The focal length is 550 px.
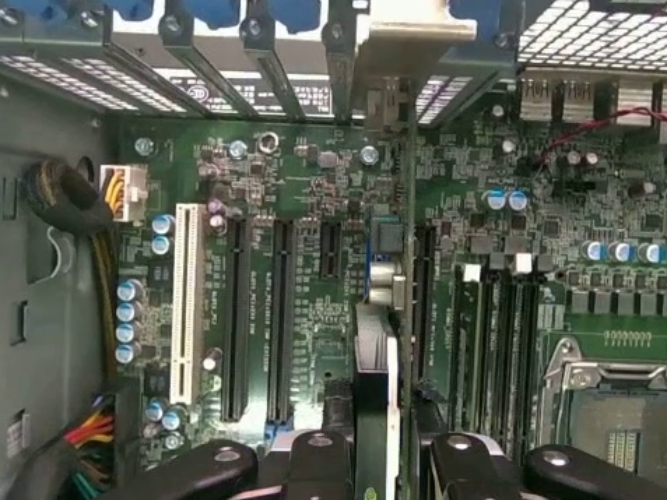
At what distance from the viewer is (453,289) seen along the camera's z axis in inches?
9.63

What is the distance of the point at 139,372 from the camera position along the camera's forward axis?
250 mm

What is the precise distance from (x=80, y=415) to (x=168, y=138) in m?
0.12

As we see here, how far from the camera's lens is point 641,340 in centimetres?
24.4

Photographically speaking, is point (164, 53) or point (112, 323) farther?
point (112, 323)

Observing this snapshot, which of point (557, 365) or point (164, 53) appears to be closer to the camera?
point (164, 53)

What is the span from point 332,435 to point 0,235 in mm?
132

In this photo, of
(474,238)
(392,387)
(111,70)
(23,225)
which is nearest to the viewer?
(392,387)

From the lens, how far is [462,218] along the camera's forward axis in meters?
0.24

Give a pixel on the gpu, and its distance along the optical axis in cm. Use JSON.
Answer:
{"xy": [378, 415], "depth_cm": 13.6}

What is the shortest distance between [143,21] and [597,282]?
21.1 cm

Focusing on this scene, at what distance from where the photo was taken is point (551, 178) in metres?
0.24

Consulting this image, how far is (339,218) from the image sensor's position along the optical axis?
0.805ft

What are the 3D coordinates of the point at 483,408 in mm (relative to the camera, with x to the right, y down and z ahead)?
(67, 71, 247)

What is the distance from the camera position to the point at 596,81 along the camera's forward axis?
0.702 feet

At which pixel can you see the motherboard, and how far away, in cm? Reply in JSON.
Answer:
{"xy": [287, 235], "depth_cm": 24.4}

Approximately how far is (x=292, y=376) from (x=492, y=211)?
116mm

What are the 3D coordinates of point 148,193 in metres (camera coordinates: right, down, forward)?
(-0.082, -0.025, 0.246)

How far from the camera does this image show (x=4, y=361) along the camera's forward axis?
186 mm
